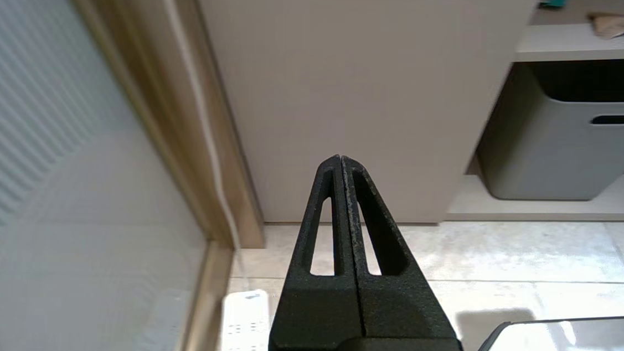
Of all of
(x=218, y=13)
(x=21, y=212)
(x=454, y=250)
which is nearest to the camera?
(x=21, y=212)

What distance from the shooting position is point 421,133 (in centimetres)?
58.5

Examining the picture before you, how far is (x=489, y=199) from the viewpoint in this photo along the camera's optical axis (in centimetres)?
80.8

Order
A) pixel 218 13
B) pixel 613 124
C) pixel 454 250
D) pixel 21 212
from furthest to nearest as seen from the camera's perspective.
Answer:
pixel 454 250, pixel 613 124, pixel 218 13, pixel 21 212

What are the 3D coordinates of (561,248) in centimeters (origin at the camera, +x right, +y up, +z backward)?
(53.6, -15.7, -76.5)

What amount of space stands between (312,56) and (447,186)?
0.382 m

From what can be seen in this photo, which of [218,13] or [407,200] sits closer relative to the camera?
[218,13]

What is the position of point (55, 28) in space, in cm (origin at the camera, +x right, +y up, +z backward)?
(-22.3, 12.8, -31.1)

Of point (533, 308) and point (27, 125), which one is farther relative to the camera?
point (533, 308)

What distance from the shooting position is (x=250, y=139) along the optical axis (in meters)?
0.604

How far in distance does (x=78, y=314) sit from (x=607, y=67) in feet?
3.270

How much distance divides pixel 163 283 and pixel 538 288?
703 millimetres

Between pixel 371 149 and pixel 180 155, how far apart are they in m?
0.310

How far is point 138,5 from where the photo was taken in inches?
15.17

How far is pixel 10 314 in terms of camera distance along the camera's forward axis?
0.270 meters

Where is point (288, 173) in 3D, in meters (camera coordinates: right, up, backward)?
(-0.045, 0.005, -0.678)

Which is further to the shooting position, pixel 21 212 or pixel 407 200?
pixel 407 200

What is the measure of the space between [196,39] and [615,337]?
60.4cm

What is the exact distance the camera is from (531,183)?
2.435 ft

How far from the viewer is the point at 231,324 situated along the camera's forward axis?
67.3 centimetres

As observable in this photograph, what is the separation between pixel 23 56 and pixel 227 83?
258mm

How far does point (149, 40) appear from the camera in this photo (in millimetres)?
415

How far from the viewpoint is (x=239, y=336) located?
2.157ft
